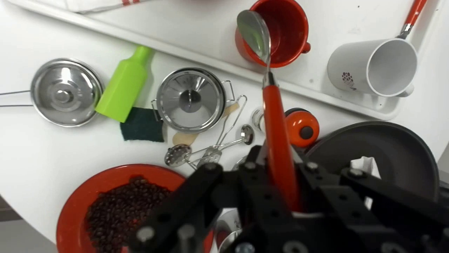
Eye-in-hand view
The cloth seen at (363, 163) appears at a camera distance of 0.482 m.
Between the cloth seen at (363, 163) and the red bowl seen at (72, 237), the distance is 0.523 m.
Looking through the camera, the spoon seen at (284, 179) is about 0.123 m away.
